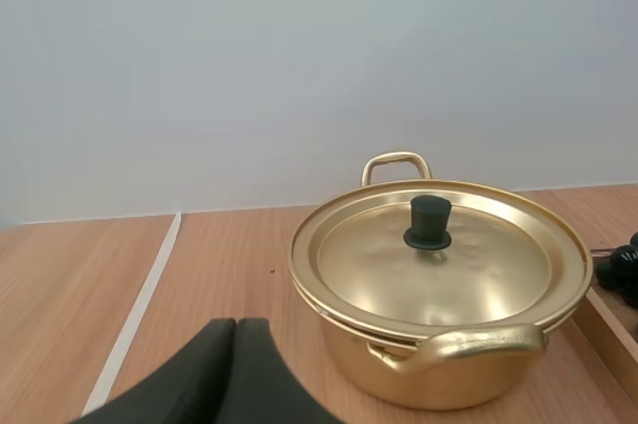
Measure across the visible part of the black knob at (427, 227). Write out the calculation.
Actual span ~ 3.2 cm
Edges: (427, 195), (427, 249)
Span in the image = 249 - 195 = 54 px
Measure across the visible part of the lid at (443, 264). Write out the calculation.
Actual span ~ 16.9 cm
Edges: (313, 212), (567, 314)
Span in the image = sqrt((567 - 313)**2 + (314 - 212)**2) = 274 px
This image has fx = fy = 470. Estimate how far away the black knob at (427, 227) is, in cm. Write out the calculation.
Distance = focal length * actual span / span in the image = 470 * 3.2 / 54 = 27.9 cm
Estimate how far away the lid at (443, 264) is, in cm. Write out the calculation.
Distance = focal length * actual span / span in the image = 470 * 16.9 / 274 = 29.0 cm
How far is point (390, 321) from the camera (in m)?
0.230
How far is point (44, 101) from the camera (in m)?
0.449
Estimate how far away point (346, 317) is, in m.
0.235
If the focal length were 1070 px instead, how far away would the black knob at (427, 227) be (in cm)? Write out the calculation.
Distance = focal length * actual span / span in the image = 1070 * 3.2 / 54 = 63.4 cm
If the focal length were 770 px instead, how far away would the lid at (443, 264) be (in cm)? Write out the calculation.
Distance = focal length * actual span / span in the image = 770 * 16.9 / 274 = 47.5 cm
